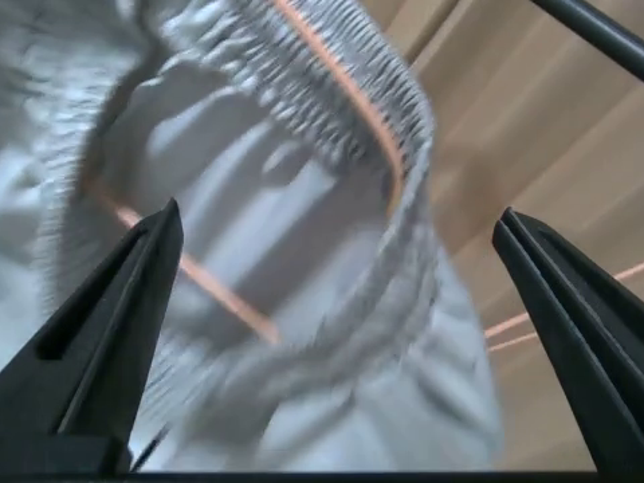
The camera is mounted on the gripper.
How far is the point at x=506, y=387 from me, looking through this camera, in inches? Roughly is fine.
Around 30 inches.
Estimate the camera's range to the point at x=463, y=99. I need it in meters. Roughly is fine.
Around 0.67 meters.
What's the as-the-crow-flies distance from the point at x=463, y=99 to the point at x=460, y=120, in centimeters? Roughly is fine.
Around 3 centimeters.
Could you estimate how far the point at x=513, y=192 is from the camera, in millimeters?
Around 655 millimeters.
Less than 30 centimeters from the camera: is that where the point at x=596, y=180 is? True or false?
False.
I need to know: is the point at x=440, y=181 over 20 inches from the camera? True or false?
True.
